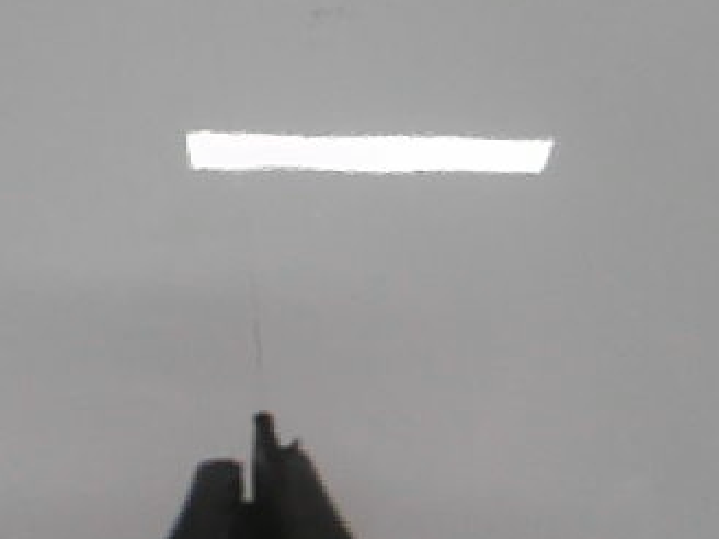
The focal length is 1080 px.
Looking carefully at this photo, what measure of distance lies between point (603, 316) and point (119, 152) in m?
0.142

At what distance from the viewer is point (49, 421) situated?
29.3 centimetres

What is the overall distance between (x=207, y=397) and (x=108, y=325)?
0.113 ft

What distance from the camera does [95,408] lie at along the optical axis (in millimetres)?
294

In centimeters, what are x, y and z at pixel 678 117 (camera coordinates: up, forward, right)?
(4.2, 31.2, 8.8)

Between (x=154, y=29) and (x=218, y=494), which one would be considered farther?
(x=154, y=29)

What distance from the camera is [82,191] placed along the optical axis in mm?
301

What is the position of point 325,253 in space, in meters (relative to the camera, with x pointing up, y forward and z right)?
(0.005, 0.303, -0.010)

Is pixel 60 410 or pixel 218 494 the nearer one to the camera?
pixel 218 494

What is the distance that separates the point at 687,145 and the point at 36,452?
0.199 metres

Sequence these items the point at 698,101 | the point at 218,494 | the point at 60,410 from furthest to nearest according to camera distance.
1. the point at 698,101
2. the point at 60,410
3. the point at 218,494

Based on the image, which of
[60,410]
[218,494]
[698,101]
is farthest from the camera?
[698,101]

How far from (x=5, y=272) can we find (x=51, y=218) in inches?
0.79

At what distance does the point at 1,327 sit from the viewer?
295 millimetres

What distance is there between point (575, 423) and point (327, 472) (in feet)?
0.222

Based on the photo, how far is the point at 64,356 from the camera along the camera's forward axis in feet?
0.968

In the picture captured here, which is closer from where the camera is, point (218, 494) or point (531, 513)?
point (218, 494)

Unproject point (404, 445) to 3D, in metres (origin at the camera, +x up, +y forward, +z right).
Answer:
(-0.048, 0.298, 0.012)

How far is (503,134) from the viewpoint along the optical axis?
30.9 cm

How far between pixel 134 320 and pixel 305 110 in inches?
3.03

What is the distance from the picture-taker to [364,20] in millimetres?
310

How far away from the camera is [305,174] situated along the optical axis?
305mm

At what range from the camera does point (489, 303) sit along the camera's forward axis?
30.3 centimetres
